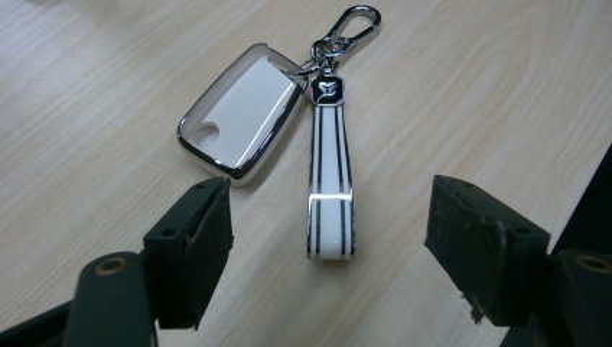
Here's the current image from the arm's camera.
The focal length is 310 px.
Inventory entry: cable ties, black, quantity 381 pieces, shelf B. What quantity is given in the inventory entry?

381 pieces

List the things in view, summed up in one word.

Keychain

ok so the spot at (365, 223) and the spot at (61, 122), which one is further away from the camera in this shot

the spot at (61, 122)

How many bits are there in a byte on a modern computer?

Eight bits

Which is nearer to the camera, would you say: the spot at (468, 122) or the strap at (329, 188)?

the strap at (329, 188)

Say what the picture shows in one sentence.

A white and silver key cover with a striped keychain strap and a metal clip lies on a light wood-grain surface between two dark gripper fingers.

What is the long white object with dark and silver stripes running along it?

It is a keychain strap.

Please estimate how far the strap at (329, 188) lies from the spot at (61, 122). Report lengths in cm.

~14.2 centimetres

